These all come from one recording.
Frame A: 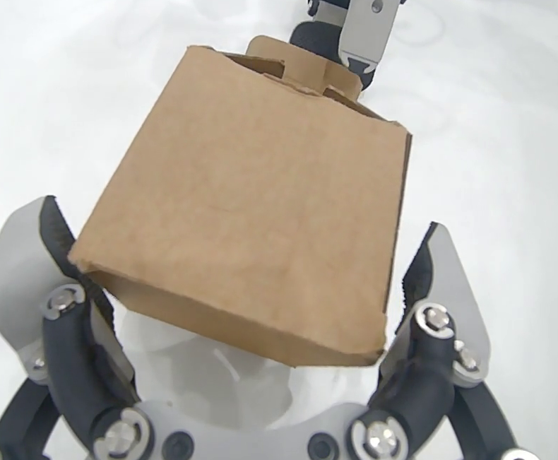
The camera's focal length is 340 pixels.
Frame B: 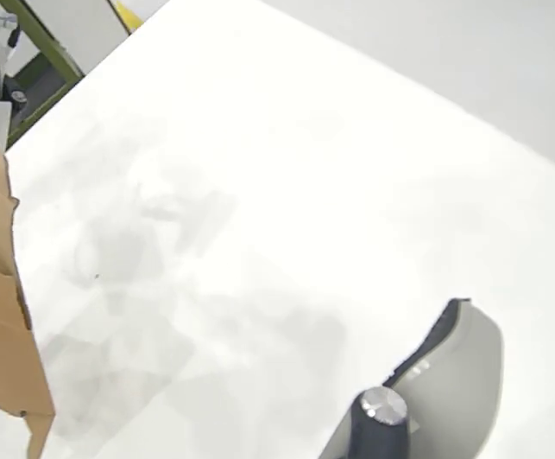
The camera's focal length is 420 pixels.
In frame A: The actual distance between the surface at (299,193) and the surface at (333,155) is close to 0.02 m.
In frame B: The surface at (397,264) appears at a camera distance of 0.30 m.
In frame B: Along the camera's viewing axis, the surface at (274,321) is 0.30 m out.
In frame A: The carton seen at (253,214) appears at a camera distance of 0.09 m.
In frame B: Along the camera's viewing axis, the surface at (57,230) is 0.45 m out.
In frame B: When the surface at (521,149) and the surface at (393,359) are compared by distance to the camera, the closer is the surface at (393,359).
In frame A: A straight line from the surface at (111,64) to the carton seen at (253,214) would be 0.17 m long.
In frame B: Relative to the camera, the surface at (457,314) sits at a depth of 0.10 m.
